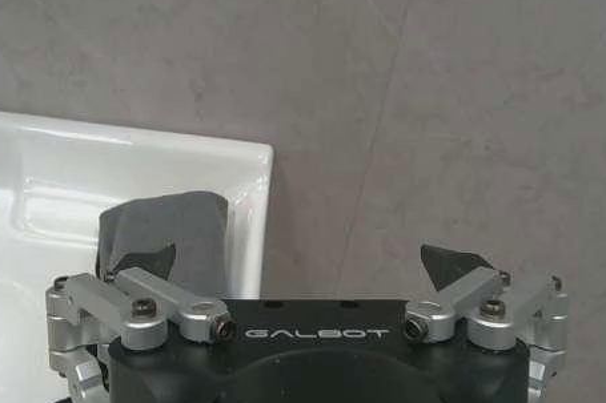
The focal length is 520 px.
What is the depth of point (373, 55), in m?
0.429
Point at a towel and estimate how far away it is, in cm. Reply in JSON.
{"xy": [167, 232], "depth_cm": 38.2}
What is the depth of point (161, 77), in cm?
44.7
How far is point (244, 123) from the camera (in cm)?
46.7
